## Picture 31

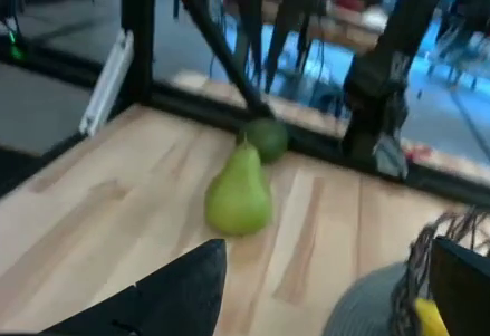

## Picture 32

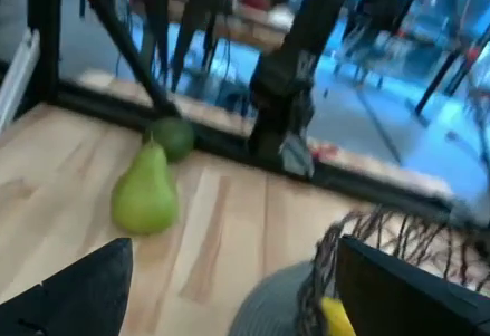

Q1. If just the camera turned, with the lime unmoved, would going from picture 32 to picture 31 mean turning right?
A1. No

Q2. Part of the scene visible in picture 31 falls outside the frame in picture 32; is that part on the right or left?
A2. Left

